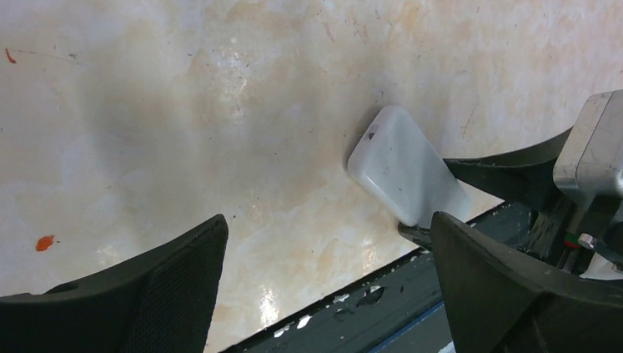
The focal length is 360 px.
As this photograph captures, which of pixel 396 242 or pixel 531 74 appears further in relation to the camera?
pixel 531 74

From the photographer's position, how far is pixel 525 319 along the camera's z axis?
0.247 feet

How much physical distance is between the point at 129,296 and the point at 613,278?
0.671 ft

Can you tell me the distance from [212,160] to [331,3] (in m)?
0.108

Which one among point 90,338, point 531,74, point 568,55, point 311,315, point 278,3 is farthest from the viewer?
point 568,55

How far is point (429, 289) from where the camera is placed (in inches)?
12.41

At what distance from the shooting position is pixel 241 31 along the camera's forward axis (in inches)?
6.84

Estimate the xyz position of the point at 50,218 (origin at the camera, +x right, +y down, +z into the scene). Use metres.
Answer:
(-0.104, 0.017, 0.148)

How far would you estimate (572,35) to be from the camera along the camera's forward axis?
1.222 feet

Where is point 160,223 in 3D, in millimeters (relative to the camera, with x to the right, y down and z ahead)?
(-71, 22, 173)

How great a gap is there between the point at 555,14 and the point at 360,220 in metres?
0.297

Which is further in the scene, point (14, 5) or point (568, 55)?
point (568, 55)

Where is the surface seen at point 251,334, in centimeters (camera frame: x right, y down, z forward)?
(-3.6, 9.4, 21.7)

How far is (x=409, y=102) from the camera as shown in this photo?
0.250 m

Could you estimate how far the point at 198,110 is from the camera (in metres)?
0.171

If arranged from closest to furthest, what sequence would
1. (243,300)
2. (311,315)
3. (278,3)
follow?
(278,3) → (243,300) → (311,315)

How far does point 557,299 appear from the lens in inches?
2.54

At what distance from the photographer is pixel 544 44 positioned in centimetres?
34.0

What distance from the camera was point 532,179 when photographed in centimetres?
20.8

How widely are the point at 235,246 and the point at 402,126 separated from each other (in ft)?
0.408

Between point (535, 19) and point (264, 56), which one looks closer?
point (264, 56)

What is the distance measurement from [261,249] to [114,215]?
0.256ft

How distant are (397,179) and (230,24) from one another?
0.136m
